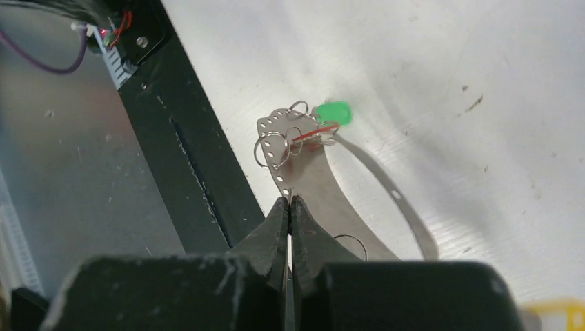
Query: How far is the spot at (334, 70) from me, looking through this camera?
Result: Approximately 29.7 cm
Query: the camera and the spot at (59, 107) less than 30 cm apart? Answer yes or no.
Result: No
Query: Could you estimate how far the spot at (303, 250) is from the camera?
Result: Approximately 8.2 cm
Query: How far is the spot at (40, 170) from where the picture was taken?
Result: Approximately 49.8 cm
Query: I'm trying to tell which is farther from the camera, the spot at (186, 18) or the spot at (105, 41).
Result: The spot at (105, 41)
Query: Tell me if the spot at (134, 159) is beyond 90 cm from the camera. Answer yes or no.
Result: No
Query: Distance from the spot at (134, 159) to the spot at (186, 18)?
Result: Approximately 19.9 cm
